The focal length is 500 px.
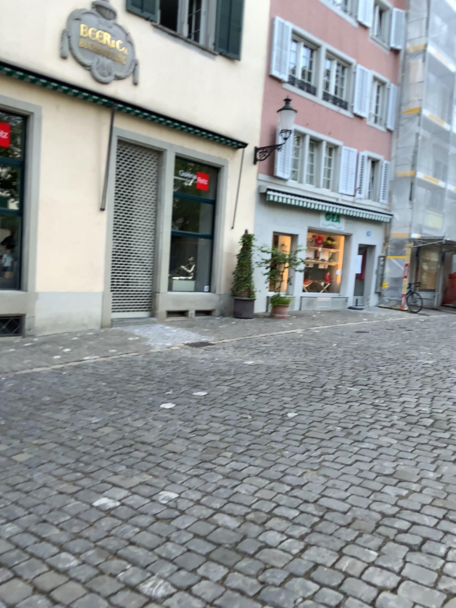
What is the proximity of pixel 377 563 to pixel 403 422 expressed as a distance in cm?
219

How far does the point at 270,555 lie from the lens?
2357 millimetres

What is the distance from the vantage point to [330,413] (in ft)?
15.1

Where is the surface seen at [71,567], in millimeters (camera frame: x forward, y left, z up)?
(2303, 723, -1216)

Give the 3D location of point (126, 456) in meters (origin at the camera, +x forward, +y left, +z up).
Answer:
(3.65, 0.75, -1.12)

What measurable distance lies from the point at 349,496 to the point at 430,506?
442 millimetres

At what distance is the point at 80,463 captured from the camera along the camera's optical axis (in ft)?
11.6

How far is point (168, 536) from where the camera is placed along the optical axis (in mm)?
2543

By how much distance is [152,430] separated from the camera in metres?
4.23

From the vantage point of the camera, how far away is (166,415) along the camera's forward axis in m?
4.65

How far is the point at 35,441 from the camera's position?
394 cm

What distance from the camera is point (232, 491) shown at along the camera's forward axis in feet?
9.94

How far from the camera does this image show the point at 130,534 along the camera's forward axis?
2574mm

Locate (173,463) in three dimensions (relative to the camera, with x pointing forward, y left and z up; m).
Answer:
(3.50, 0.39, -1.12)
